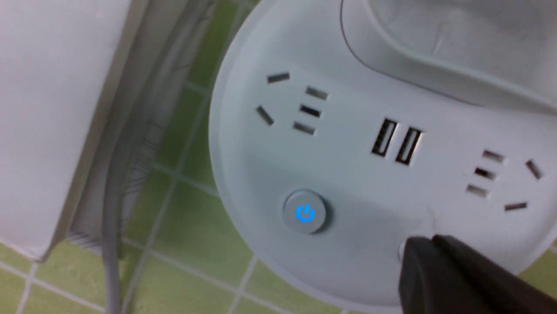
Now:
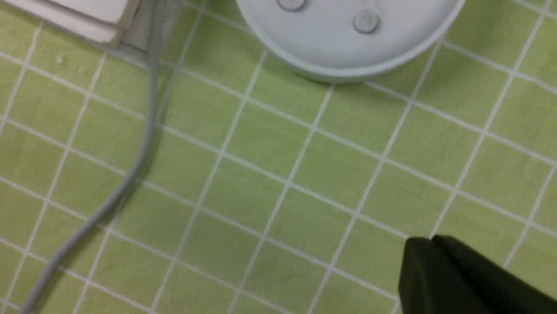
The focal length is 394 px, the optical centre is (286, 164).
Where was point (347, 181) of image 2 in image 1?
out of view
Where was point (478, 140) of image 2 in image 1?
out of view
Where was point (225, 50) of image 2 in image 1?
[210, 232]
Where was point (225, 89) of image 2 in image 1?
[212, 280]
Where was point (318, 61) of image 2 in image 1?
[344, 294]
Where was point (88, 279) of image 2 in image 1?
out of view
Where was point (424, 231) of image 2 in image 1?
out of view
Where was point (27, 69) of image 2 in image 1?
out of view
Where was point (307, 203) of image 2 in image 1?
out of view
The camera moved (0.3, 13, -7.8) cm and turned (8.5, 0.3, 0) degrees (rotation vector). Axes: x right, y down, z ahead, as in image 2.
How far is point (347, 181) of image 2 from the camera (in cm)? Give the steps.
In image 1: out of view, so can't triangulate
Depth: about 25.2 cm
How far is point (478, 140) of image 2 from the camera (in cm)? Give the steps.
In image 1: out of view, so can't triangulate
Depth: about 24.5 cm
